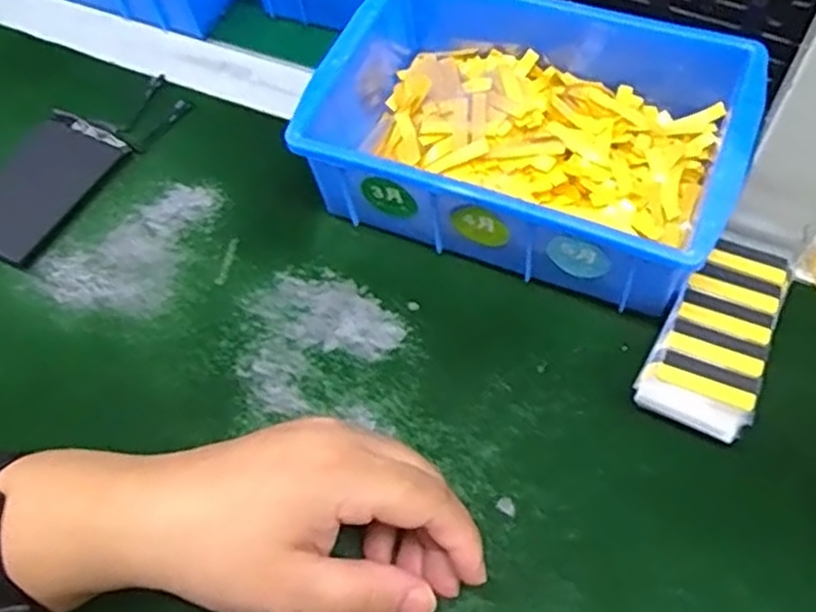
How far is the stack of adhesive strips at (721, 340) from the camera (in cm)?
34.1
